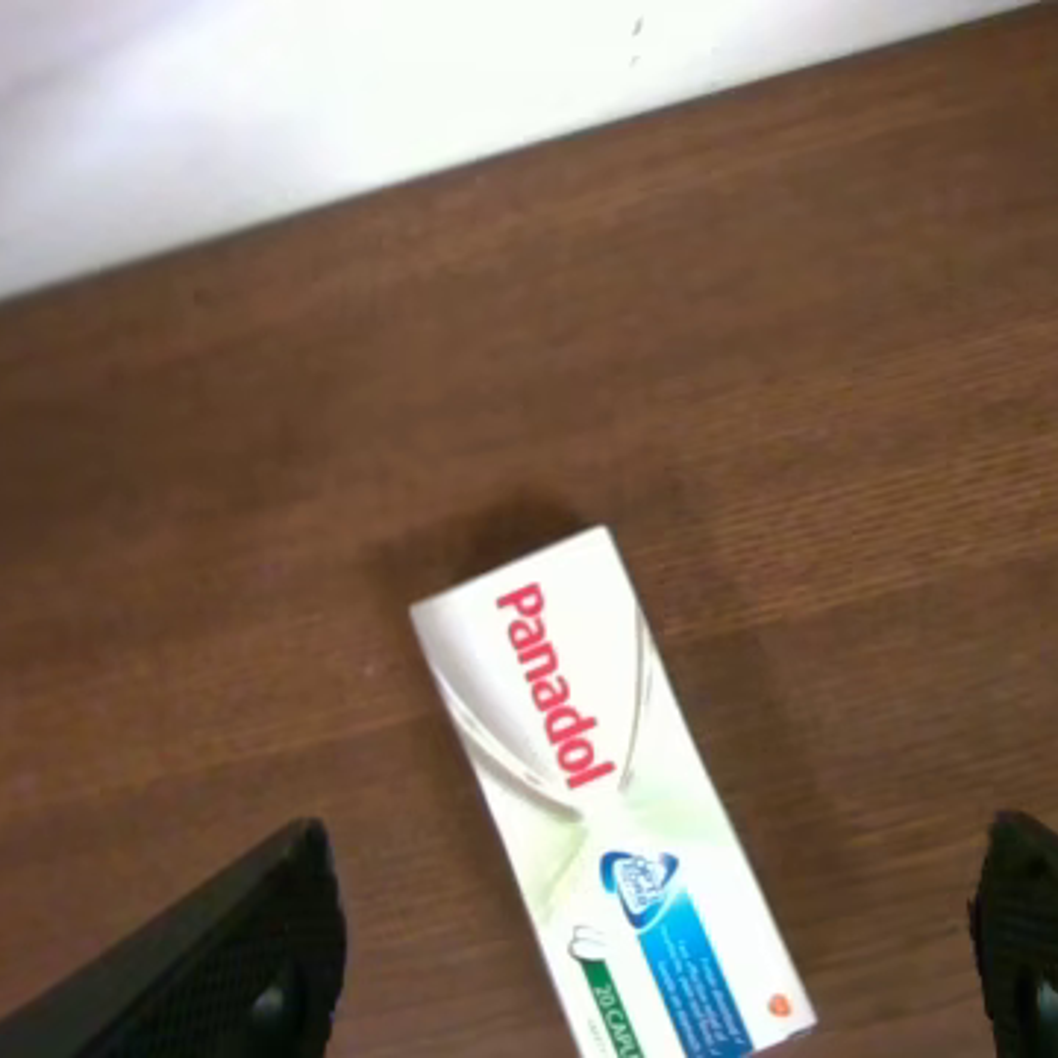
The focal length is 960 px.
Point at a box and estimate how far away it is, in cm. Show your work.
Position in the image: (642, 894)
Edge pixels: (509, 860), (706, 776)
Apparent span = sqrt((706 - 509)^2 + (860 - 776)^2) = 214 px
Actual span ≈ 4.9 cm
Distance from the camera = focal length * actual span / apparent span = 960 * 4.9 / 214 = 22.0 cm
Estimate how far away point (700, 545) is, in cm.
25.5
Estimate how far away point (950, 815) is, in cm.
23.6
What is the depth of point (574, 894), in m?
0.214
